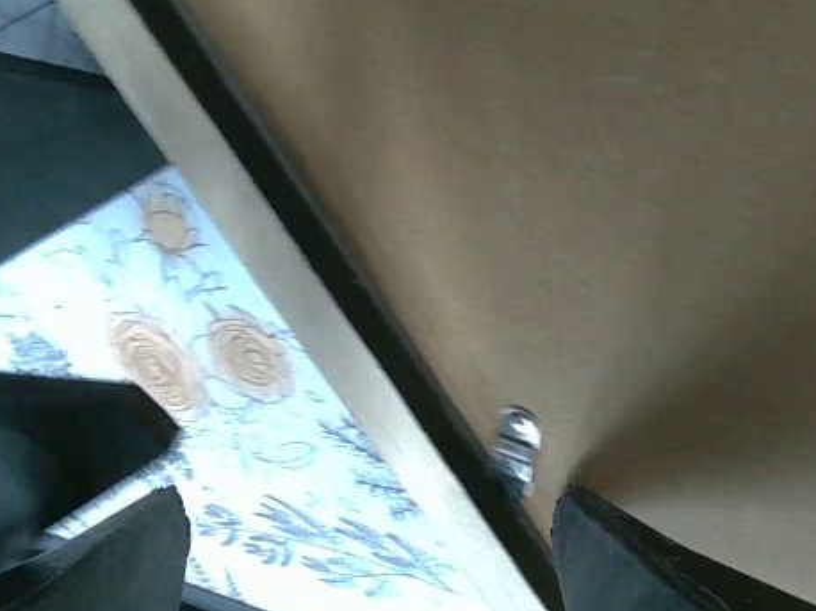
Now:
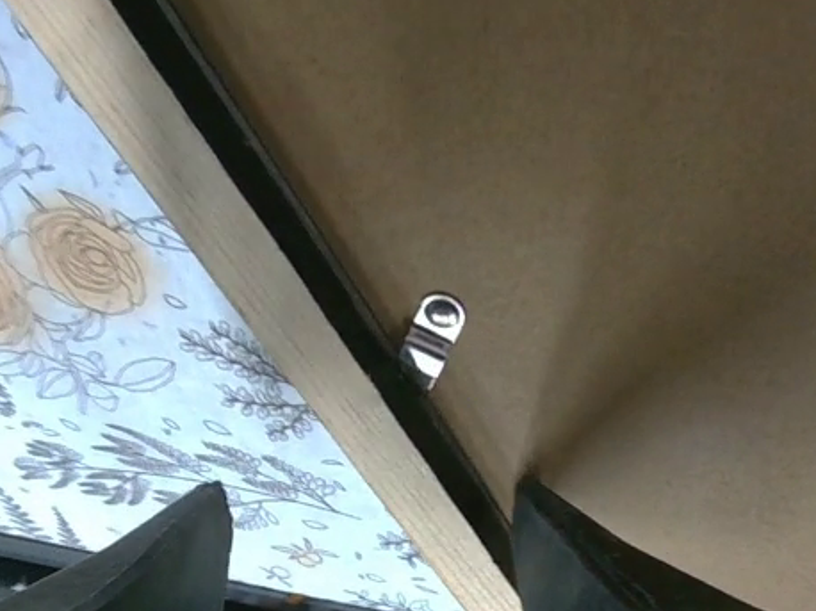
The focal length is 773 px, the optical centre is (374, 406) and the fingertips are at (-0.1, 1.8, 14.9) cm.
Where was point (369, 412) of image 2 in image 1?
[458, 505]
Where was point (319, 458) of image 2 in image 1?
[433, 540]
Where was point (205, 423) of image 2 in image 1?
[339, 500]
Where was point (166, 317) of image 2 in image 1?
[308, 409]
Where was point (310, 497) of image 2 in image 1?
[427, 575]
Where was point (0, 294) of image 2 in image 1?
[186, 382]
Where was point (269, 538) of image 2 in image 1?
[395, 609]
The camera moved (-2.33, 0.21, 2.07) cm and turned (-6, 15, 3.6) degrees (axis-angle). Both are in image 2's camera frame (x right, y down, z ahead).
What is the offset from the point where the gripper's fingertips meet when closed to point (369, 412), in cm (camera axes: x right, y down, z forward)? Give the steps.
In image 1: (458, 505)
Lens distortion: small
Corrected for the turn = (458, 505) rotated by (6, -15, -3.6) degrees = (258, 424)
Parallax in x = 258 - 369 = -111 px
Pixels from centre = 258 - 374 = -116 px
Depth = (focal length * move right - pixels from centre * move ahead) / parallax = (773 * (-2.33) - (-116) * 2.07) / (-111) = (-1801.09 - (-240.12)) / (-111) = -1560.97 / (-111) = 14.1 cm
Right of the camera = (x - centre x) * depth / focal length = (369 - 374) * 14.1 / 773 = -0.1 cm
Down from the camera = (y - centre y) * depth / focal length = (412 - 406) * 14.1 / 773 = 0.1 cm
From the fingertips = (right, down, depth) - fingertips = (-0.1, 0.1, 14.1) - (-0.1, 1.8, 14.9) = (0.0, -1.7, -0.8) cm
Between the fingers? maybe
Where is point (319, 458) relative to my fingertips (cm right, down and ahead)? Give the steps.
In image 1: (433, 540)
Lens distortion: small
Corrected for the turn = (433, 540) rotated by (6, -15, -3.6) degrees = (235, 461)
Parallax in x = 235 - 319 = -84 px
Pixels from centre = 235 - 374 = -139 px
Depth = (focal length * move right - pixels from centre * move ahead) / parallax = (773 * (-2.33) - (-139) * 2.07) / (-84) = (-1801.09 - (-287.73)) / (-84) = -1513.36 / (-84) = 18.0 cm
Right of the camera = (x - centre x) * depth / focal length = (319 - 374) * 18.0 / 773 = -1.3 cm
Down from the camera = (y - centre y) * depth / focal length = (458 - 406) * 18.0 / 773 = 1.2 cm
From the fingertips = (right, down, depth) - fingertips = (-1.3, 1.2, 18.0) - (-0.1, 1.8, 14.9) = (-1.2, -0.6, 3.1) cm
Between the fingers? no
